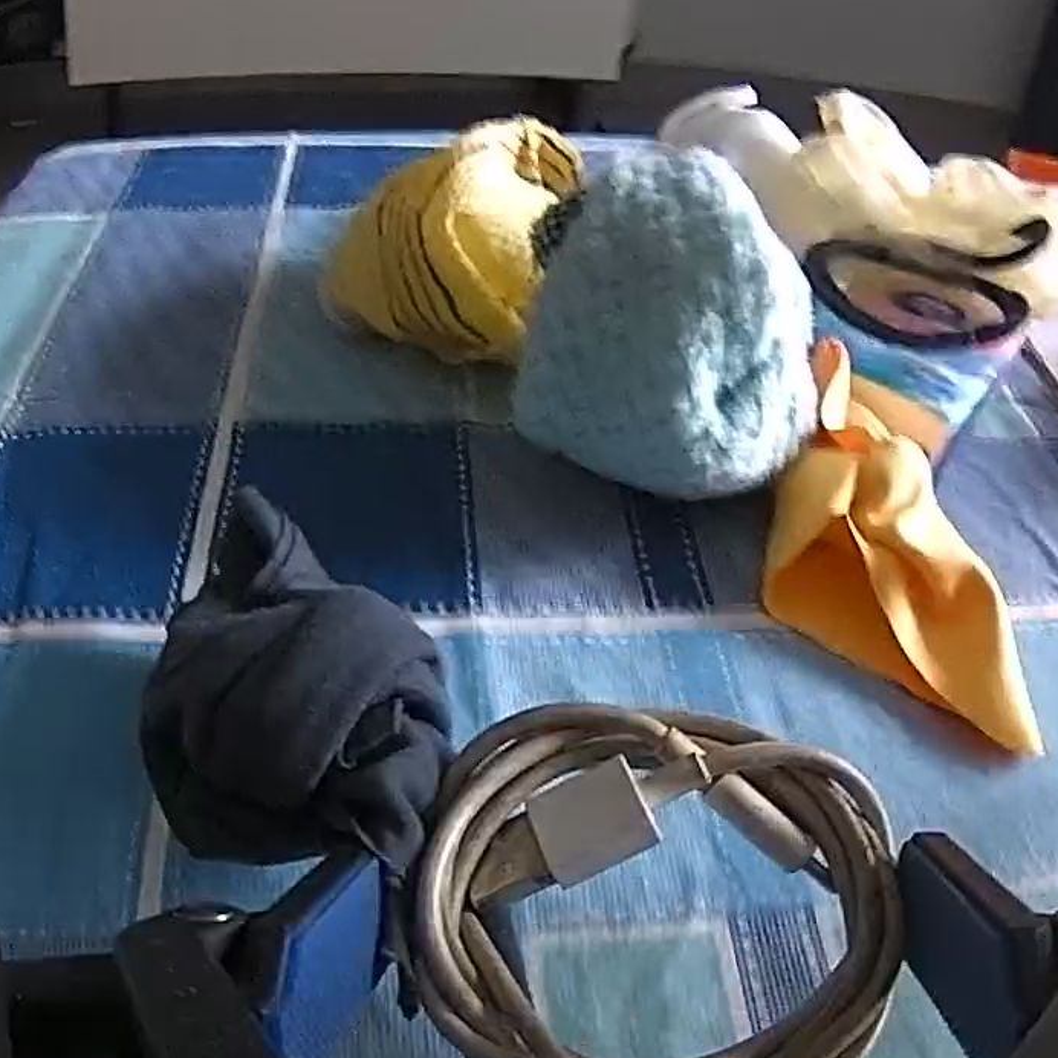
the fluffy light-blue plush toy_width: 0.059 metres.
dist the fluffy light-blue plush toy near (x=667, y=378) to the yellow cloth near (x=870, y=571): 0.059 metres.
